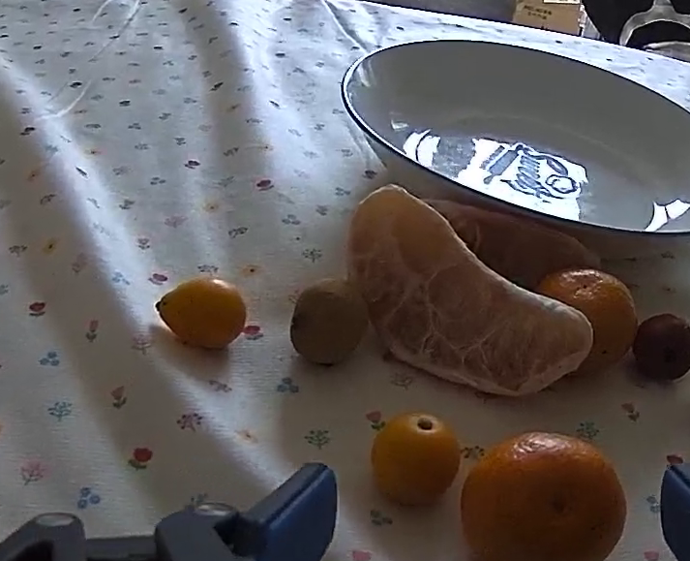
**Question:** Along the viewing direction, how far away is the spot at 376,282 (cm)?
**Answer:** 24.6 centimetres

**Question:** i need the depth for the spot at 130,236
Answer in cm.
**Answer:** 29.1 centimetres

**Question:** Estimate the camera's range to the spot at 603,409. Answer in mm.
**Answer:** 237 millimetres

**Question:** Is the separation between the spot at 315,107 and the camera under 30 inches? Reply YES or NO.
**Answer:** YES

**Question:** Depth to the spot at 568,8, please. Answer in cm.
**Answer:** 234.3 centimetres

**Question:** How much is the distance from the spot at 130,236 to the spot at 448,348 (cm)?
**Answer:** 14.2 centimetres

